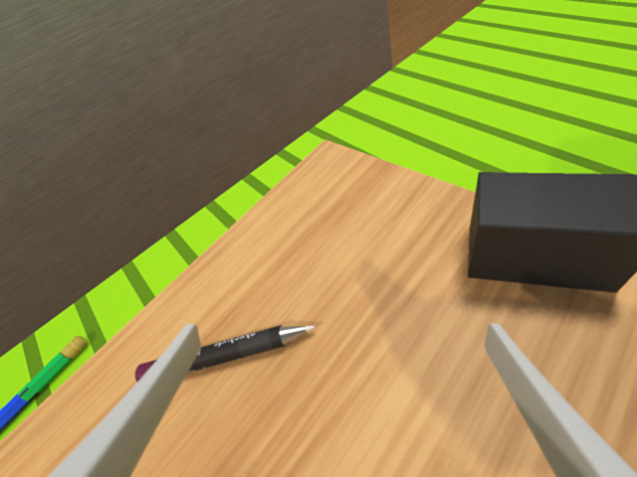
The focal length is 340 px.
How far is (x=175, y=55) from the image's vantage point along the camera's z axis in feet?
1.672

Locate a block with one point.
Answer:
(563, 229)

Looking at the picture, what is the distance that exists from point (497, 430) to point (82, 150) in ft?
1.904

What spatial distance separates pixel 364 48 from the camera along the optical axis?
72.4cm

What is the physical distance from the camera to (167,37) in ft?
1.615

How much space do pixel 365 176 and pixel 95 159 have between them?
0.445 meters

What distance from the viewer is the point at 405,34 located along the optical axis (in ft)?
7.019

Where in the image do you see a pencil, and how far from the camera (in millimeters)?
(11, 409), 209 millimeters

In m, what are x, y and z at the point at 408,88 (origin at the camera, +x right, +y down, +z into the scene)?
(0.087, -0.143, 0.317)

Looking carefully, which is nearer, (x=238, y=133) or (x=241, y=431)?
(x=241, y=431)

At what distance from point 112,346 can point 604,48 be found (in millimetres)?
455

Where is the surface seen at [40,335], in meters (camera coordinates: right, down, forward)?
(-0.192, 0.067, 0.248)

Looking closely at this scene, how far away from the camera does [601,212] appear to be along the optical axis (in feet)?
0.455

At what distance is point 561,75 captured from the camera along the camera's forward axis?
0.274 metres

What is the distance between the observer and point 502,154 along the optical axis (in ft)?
0.783

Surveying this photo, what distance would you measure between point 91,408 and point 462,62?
1.320 feet

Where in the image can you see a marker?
(238, 347)

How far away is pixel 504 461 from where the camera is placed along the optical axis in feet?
0.450
